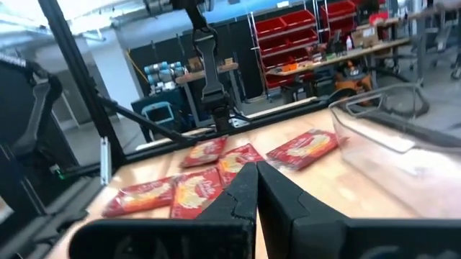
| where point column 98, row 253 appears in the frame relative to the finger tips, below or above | Below |
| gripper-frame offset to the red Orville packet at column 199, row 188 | Left: 7.5 cm, down: 21.3 cm and forward: 29.7 cm |
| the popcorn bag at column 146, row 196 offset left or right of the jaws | Left: 19.0 cm |
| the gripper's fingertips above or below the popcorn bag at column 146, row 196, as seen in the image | Above |
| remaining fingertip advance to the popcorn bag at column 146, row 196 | 31.2 cm |
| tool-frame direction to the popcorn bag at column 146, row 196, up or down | Down |
